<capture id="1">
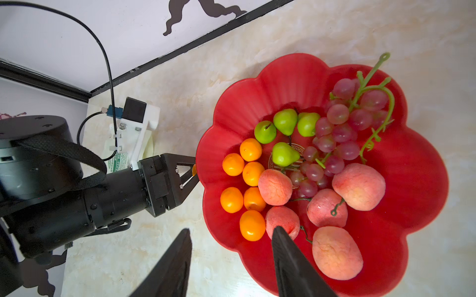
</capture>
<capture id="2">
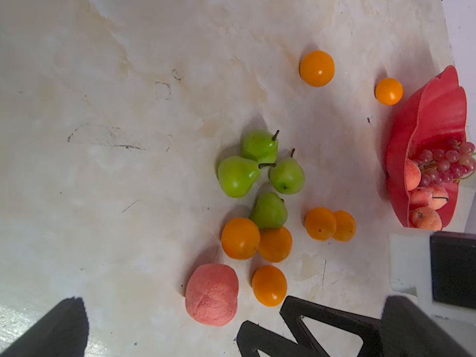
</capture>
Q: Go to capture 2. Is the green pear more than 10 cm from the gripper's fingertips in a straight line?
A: yes
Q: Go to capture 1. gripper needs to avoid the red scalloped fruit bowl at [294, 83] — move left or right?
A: left
